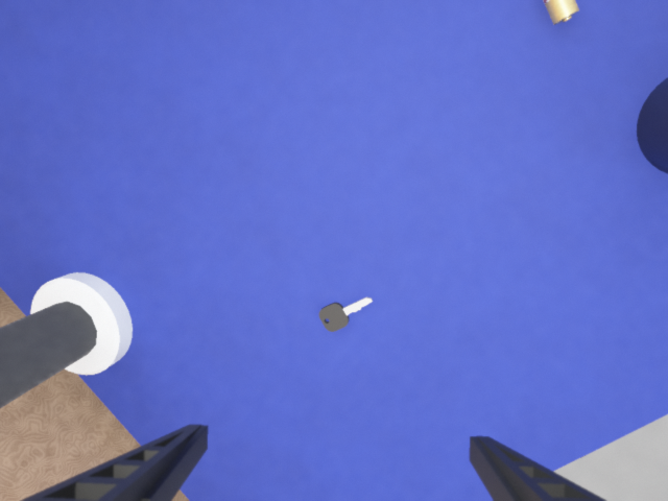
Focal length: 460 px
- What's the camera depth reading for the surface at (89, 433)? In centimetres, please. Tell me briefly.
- The surface at (89, 433) sits about 42.8 cm away.
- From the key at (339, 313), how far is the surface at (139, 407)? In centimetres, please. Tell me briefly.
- ~22.2 cm
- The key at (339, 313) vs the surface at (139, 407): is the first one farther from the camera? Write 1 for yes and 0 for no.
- 0
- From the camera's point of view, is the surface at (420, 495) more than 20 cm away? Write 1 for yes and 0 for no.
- 1
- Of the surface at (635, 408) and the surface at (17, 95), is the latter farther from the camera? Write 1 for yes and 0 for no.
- 1
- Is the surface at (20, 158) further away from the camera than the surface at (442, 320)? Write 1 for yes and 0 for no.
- 1
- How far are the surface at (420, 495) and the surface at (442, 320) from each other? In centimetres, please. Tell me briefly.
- Best guess: 15.5 cm.
